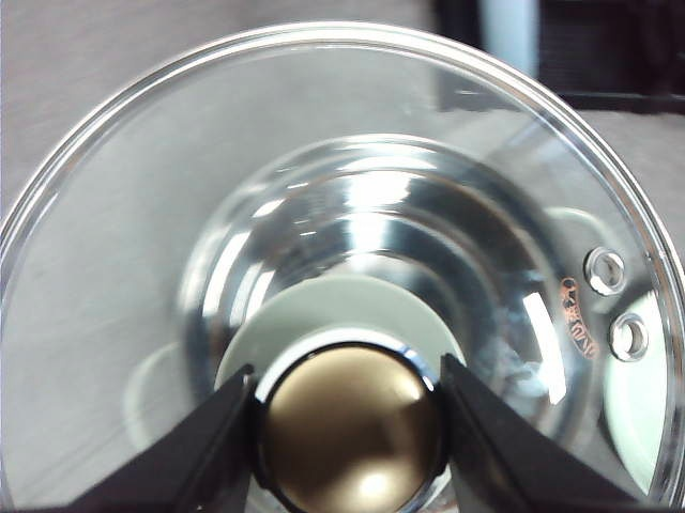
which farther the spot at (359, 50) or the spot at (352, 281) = spot at (359, 50)
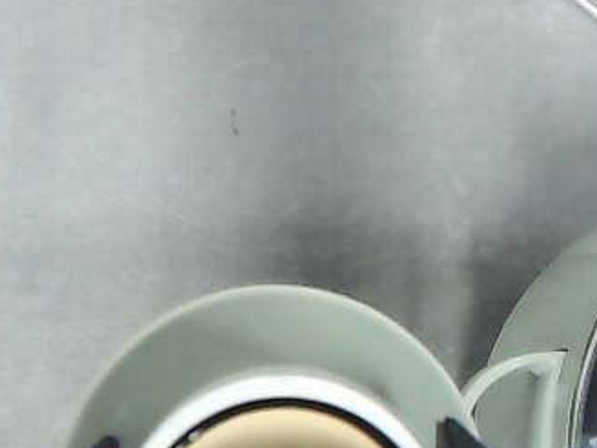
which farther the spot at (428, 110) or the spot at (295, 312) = spot at (428, 110)
